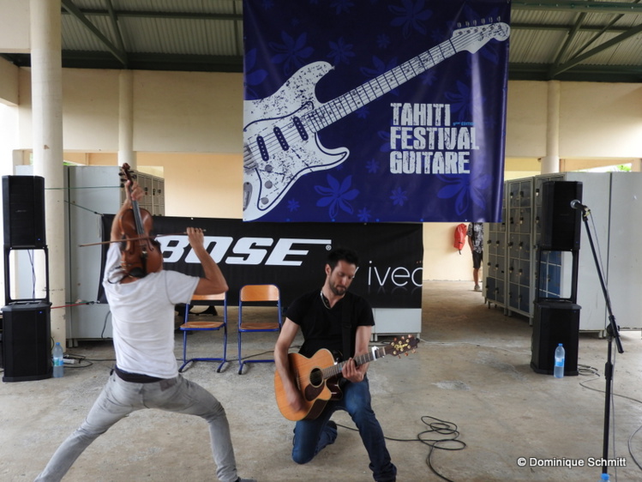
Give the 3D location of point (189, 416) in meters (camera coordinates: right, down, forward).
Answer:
(-1.14, 1.51, 4.52)

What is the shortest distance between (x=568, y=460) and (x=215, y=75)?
29.0 ft

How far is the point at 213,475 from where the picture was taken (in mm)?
3514

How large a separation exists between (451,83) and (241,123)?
4.78m

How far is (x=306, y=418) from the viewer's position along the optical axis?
3.56m

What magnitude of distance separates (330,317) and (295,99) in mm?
3660

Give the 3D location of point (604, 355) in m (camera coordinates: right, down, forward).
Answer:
(3.68, 1.49, 6.82)

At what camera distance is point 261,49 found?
6.44 metres

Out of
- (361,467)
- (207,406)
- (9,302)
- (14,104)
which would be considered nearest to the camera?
(207,406)

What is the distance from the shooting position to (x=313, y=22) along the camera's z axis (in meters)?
6.46

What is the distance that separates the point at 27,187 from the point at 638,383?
272 inches

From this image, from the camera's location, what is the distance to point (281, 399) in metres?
3.67

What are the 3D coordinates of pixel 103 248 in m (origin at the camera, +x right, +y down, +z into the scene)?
(-2.85, 0.10, 6.88)

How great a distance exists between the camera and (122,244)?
105 inches

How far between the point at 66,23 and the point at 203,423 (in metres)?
8.31

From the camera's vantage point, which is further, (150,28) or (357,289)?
(150,28)

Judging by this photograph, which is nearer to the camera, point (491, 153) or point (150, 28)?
point (491, 153)

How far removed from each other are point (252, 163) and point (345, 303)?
3.34 meters

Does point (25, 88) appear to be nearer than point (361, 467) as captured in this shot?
No

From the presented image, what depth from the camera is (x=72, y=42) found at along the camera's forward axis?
985 centimetres

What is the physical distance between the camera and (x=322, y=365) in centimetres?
349

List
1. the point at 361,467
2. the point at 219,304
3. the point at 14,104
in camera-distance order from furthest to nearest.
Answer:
the point at 14,104 > the point at 219,304 > the point at 361,467

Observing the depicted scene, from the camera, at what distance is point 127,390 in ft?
9.25
